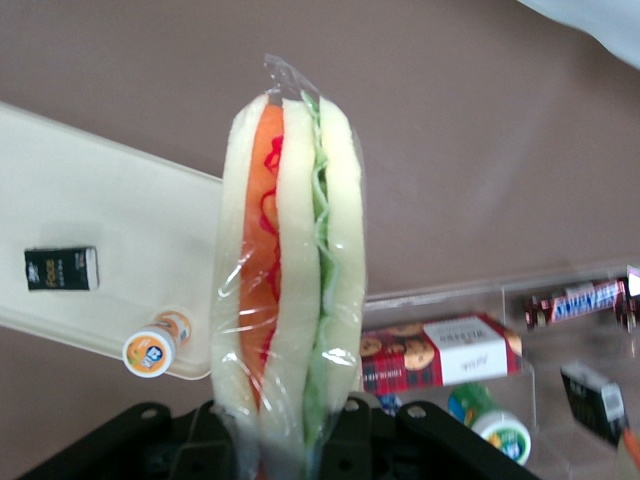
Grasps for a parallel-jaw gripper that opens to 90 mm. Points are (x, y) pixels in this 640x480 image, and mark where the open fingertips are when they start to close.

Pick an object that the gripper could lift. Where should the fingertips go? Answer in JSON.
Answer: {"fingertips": [[134, 322], [180, 365]]}

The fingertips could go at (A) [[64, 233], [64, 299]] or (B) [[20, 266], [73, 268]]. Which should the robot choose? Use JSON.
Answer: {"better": "A", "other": "finger_hits_object"}

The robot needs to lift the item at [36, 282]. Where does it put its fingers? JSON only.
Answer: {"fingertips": [[64, 238], [68, 295]]}

